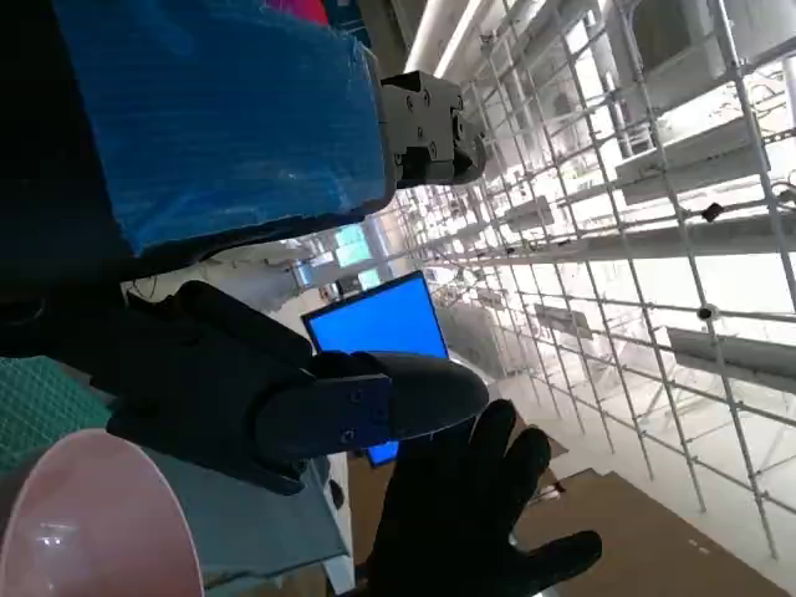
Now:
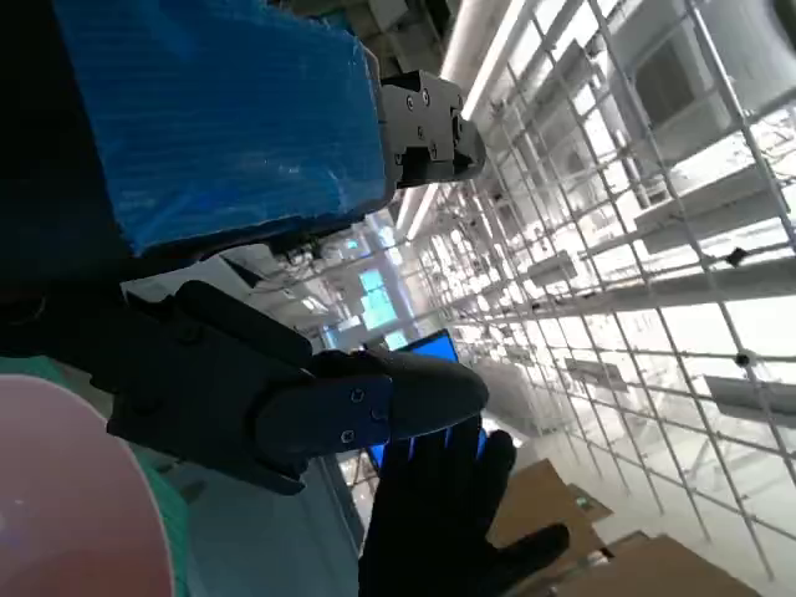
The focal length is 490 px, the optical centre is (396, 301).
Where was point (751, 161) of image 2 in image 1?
[739, 114]
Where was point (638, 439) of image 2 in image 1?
[597, 384]
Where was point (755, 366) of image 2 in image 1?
[716, 320]
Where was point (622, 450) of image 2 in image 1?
[581, 394]
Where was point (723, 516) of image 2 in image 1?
[668, 457]
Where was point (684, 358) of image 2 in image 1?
[649, 309]
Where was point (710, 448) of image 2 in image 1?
[664, 395]
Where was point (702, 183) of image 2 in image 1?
[687, 134]
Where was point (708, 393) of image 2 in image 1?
[668, 344]
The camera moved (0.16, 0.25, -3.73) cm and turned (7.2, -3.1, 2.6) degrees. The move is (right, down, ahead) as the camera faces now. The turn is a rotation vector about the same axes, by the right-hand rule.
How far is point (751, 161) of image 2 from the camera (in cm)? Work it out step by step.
In image 1: (739, 114)
Lens distortion: small
Without the rotation = (739, 114) rotated by (-7.2, 3.1, -2.6) degrees = (757, 160)
Shift in x = 757 − 751 = 6 px, too small to triangulate
Depth ≈ 235.3 cm
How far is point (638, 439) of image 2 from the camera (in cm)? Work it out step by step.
In image 1: (597, 384)
Lens distortion: small
Without the rotation = (597, 384) rotated by (-7.2, 3.1, -2.6) degrees = (640, 442)
Shift in y = 442 − 439 = 3 px, too small to triangulate
Depth ≈ 410.7 cm
